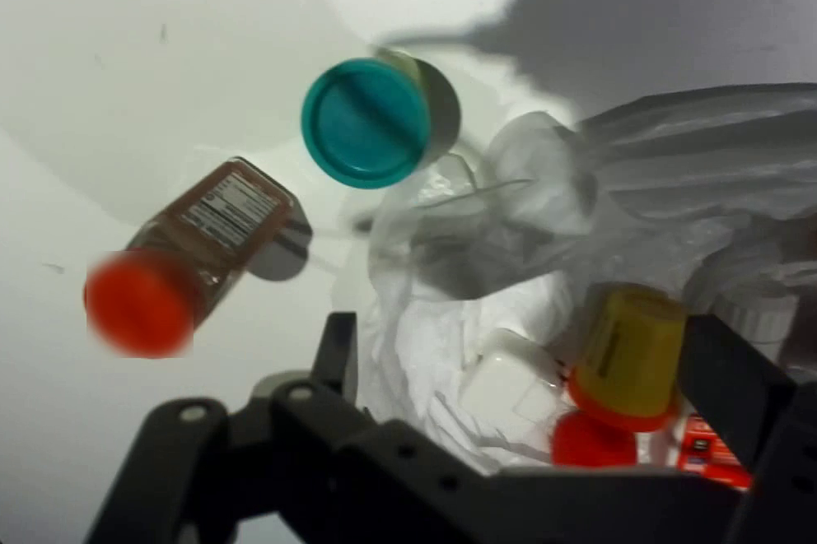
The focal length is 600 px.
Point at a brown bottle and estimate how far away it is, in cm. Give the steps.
Location: (157, 287)
Edge pixels: (147, 222), (226, 290)
Apparent span = sqrt((226 - 147)^2 + (290 - 222)^2) = 104 px
True span ≈ 4.1 cm
Distance from the camera = focal length * true span / apparent span = 600 * 4.1 / 104 = 23.7 cm
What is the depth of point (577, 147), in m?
0.257
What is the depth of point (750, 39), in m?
0.243
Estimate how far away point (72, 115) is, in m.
0.325
